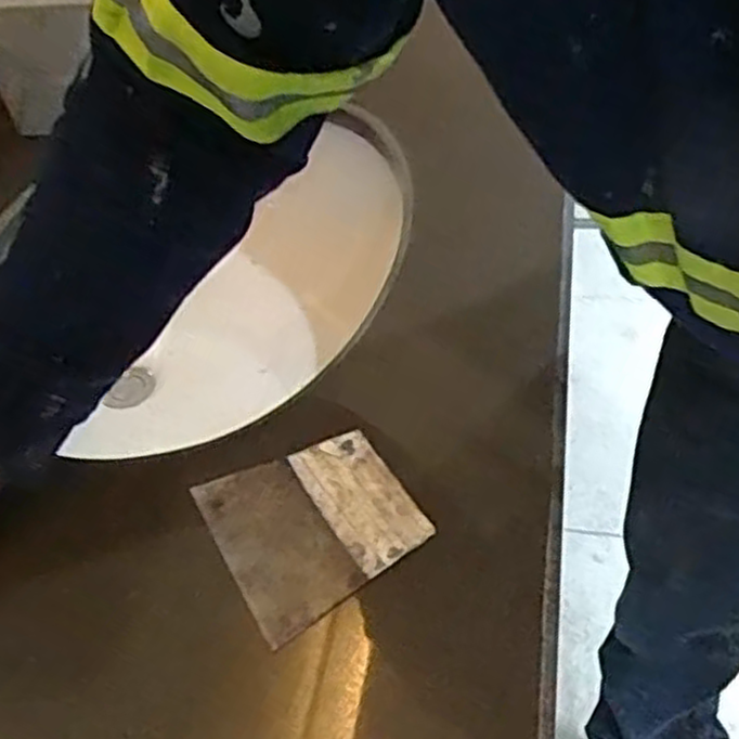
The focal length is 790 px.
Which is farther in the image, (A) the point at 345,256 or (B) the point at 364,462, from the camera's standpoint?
(A) the point at 345,256

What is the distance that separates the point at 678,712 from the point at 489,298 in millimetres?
609

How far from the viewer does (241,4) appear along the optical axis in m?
0.341

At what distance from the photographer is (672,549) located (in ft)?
2.050

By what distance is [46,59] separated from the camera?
0.801 metres

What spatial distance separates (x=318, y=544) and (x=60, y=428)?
0.531 feet

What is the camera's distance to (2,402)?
400mm

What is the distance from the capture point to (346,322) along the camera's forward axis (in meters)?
0.736

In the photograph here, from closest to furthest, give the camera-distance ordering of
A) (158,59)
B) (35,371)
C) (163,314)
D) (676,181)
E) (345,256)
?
(676,181) < (158,59) < (35,371) < (163,314) < (345,256)

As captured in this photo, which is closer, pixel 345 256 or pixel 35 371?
pixel 35 371

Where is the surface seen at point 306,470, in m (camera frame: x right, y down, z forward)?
(-0.036, 0.057, 0.437)

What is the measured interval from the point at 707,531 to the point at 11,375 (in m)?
0.500

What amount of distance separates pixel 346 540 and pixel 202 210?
0.201m

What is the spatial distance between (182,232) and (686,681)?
0.712m

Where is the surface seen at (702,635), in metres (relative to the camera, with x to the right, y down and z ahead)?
(0.322, 0.258, 0.750)

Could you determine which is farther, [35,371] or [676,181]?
[35,371]

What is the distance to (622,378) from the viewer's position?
672mm

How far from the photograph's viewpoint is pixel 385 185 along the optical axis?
72.1 centimetres

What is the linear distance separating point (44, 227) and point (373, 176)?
0.357 metres

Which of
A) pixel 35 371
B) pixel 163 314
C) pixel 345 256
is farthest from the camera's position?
pixel 345 256

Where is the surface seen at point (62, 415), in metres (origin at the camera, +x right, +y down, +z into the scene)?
(-0.171, 0.026, 0.434)

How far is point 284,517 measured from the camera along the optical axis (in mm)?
418

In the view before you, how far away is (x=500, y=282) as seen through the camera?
1.748 ft
